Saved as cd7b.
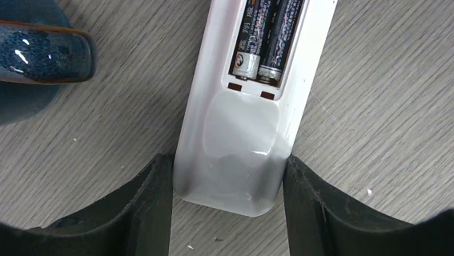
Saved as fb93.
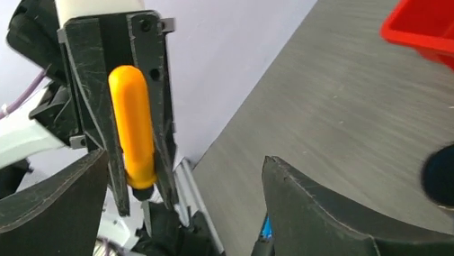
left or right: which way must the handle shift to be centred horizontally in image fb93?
right
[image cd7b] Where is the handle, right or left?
left
